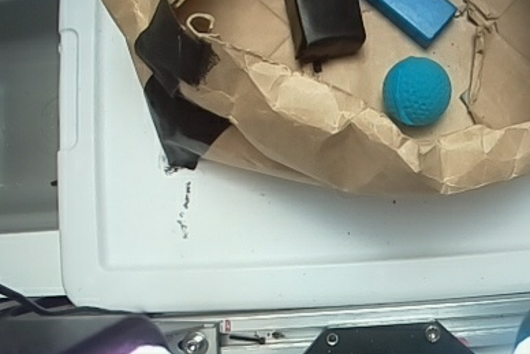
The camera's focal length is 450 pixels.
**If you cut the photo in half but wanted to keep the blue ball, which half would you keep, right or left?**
right

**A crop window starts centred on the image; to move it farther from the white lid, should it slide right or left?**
left

